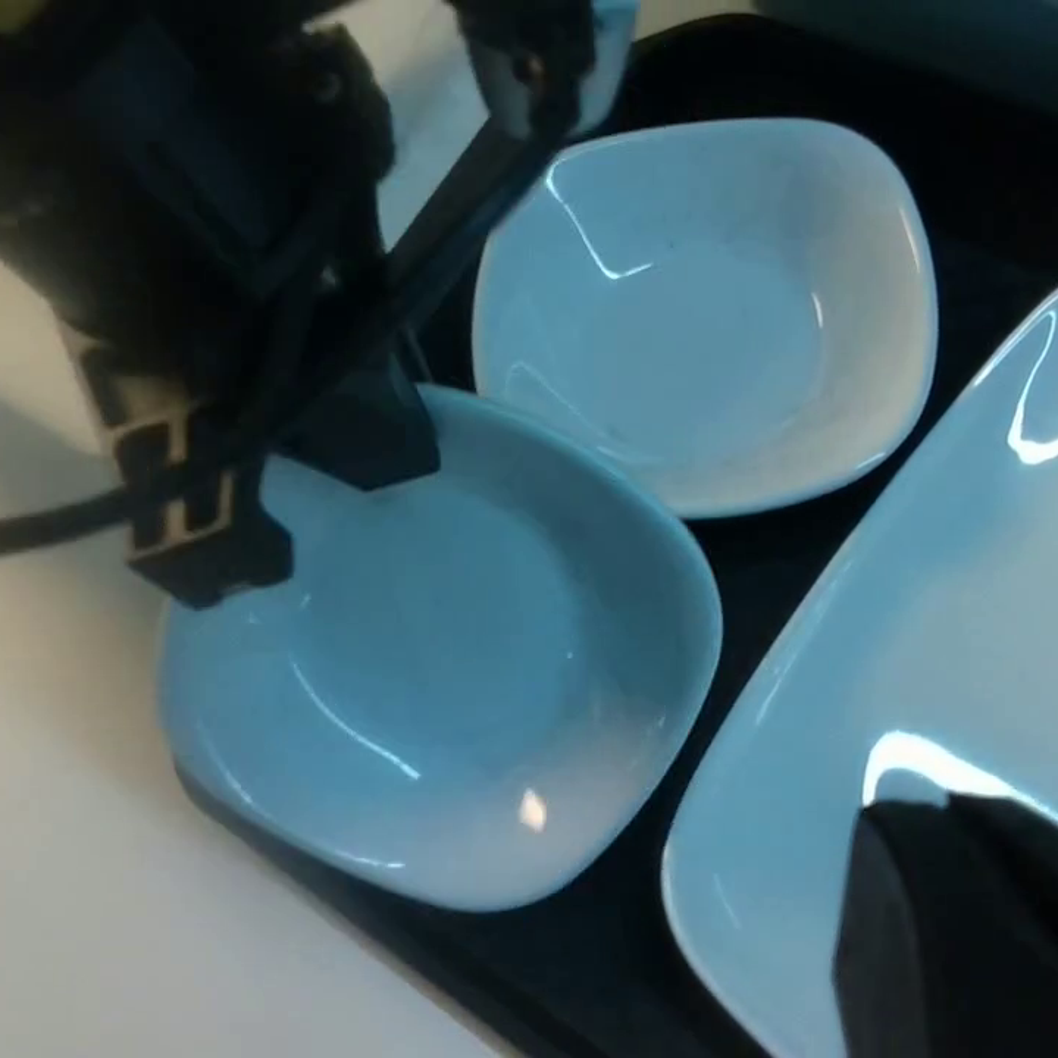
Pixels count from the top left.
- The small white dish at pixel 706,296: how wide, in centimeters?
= 13.1
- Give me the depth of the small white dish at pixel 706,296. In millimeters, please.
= 406
